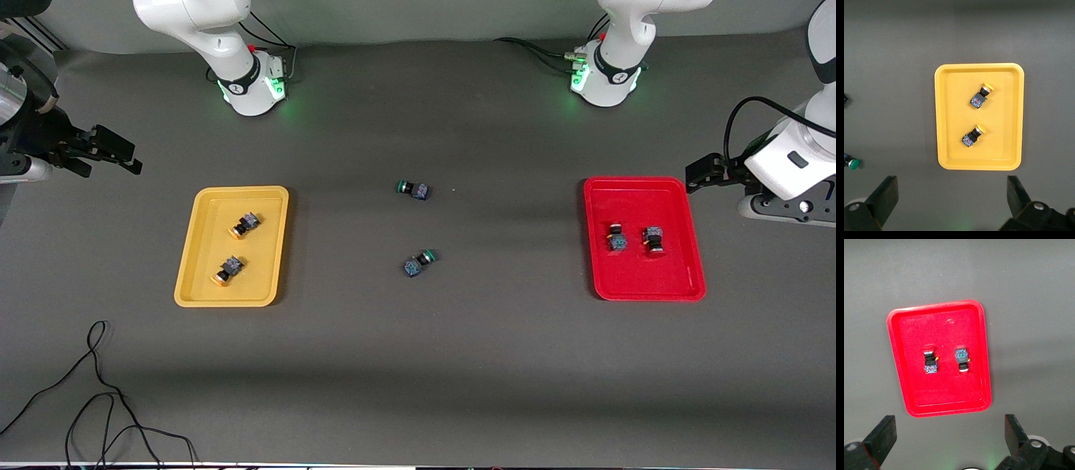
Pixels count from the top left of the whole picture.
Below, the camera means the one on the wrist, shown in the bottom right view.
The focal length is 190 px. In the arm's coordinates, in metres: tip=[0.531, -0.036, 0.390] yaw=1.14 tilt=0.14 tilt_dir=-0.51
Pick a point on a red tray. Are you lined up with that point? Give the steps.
Red tray: pixel (909, 374)
Where the gripper would land: (960, 347)
Offset right in the image ≈ -0.158 m
Offset up in the image ≈ -0.082 m
Image right, in the arm's axes = (cos(yaw), sin(yaw)) = (cos(1.14), sin(1.14)) = (0.418, 0.909)
Image up, in the arm's axes = (-sin(yaw), cos(yaw)) = (-0.909, 0.418)
Move = offset right × image right + offset up × image up = -0.158 × (0.418, 0.909) + (-0.082) × (-0.909, 0.418) = (0.008, -0.178) m
Target = tip + move = (0.531, -0.036) + (0.008, -0.178) = (0.539, -0.214) m
Distance to move = √(0.008² + (-0.178)²) = 0.178 m
Lined up (within 0.02 m)? 0.178 ≥ 0.02, so no
